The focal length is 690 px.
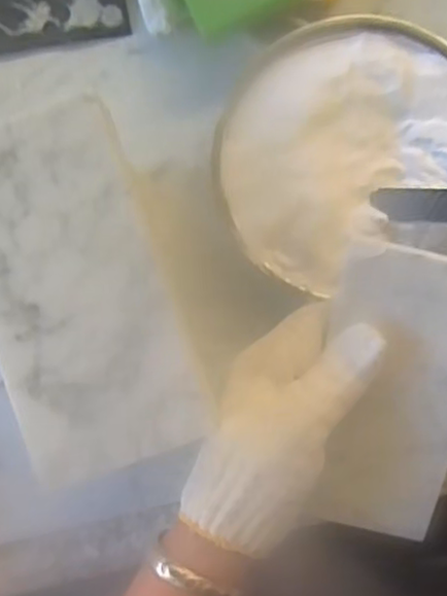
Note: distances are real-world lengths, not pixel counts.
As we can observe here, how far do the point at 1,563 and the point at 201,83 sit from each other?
1.015 ft

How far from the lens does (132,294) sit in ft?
0.960

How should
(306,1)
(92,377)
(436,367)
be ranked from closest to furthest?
(92,377), (436,367), (306,1)

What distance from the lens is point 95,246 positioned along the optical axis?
0.297m

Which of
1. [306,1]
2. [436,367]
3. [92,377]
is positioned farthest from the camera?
[306,1]

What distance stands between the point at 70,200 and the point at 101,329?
0.056 m

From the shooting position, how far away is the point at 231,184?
0.365 meters

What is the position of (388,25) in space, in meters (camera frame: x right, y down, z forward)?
(0.086, -0.141, 0.364)

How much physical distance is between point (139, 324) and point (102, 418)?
42 mm

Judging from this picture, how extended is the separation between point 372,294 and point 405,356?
36mm

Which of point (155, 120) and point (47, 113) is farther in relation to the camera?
point (155, 120)

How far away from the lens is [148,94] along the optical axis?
0.417 m

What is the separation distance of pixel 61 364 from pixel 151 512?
0.151 meters

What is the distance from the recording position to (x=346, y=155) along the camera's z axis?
35.5cm

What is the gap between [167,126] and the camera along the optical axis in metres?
0.415

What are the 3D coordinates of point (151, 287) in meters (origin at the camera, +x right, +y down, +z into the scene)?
(-0.029, -0.004, 0.291)

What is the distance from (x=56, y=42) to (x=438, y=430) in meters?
0.306

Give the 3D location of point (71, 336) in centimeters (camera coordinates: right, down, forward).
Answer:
(-6.3, 1.6, 29.4)

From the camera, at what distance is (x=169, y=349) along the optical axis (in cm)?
28.8

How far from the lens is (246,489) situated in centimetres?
31.2

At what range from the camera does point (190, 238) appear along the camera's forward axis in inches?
15.98

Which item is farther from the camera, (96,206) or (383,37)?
(383,37)

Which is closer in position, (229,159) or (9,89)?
(229,159)
